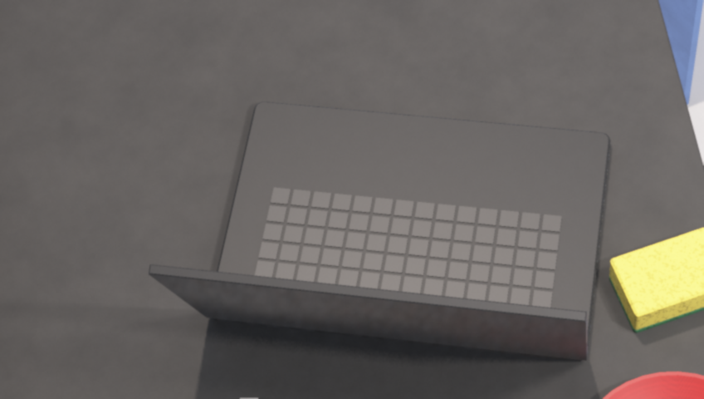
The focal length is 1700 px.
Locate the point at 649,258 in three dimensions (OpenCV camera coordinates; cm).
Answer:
(25.5, 5.1, 146.2)

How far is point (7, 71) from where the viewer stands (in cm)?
166.9

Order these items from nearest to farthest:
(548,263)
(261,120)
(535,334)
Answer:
1. (535,334)
2. (548,263)
3. (261,120)

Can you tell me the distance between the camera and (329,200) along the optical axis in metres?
1.547

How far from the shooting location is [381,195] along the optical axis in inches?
60.84

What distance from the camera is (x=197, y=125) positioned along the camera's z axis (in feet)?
5.302

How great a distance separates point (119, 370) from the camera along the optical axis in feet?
4.906

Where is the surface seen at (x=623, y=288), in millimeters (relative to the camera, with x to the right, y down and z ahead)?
(231, 76, 1452)

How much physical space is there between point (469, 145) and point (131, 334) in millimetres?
351

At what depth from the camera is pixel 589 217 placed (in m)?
1.514

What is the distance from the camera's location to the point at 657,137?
5.128 feet

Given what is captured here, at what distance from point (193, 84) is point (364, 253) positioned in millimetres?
259

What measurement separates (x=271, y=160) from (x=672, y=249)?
37.5 cm

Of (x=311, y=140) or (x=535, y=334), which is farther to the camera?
(x=311, y=140)

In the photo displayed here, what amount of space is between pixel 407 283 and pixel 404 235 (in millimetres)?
48

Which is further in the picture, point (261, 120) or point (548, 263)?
point (261, 120)

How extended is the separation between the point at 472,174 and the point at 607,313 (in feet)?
0.588

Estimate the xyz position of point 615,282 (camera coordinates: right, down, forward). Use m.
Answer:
(0.228, 0.071, 1.472)

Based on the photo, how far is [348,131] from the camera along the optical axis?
1.583 meters

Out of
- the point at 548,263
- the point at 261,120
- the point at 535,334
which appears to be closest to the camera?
the point at 535,334

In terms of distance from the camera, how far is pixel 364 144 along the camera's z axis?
1.574 meters

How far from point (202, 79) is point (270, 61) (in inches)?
2.67

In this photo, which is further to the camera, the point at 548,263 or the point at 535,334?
the point at 548,263
